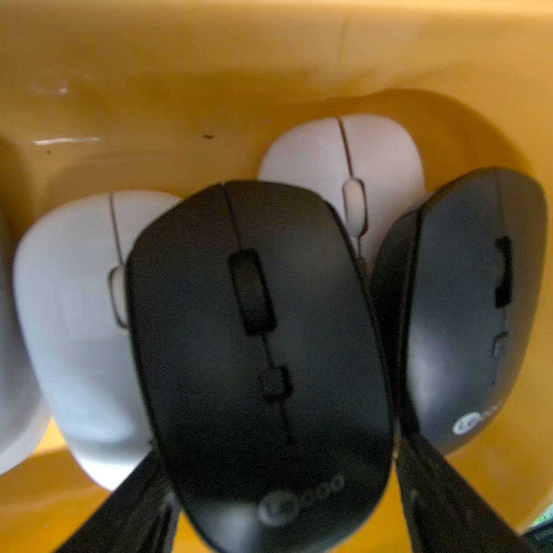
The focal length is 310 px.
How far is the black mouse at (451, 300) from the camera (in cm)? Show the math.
Real span ≈ 6.7 cm
Opposite edges: (421, 434), (481, 169)
Span in pixels = √((481 - 421)² + (434 - 169)²) = 272 px
Depth = focal length · real span / span in pixels = 310 · 6.7 / 272 = 7.6 cm
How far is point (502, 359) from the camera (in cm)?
8.8
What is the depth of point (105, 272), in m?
0.077
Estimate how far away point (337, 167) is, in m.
0.087
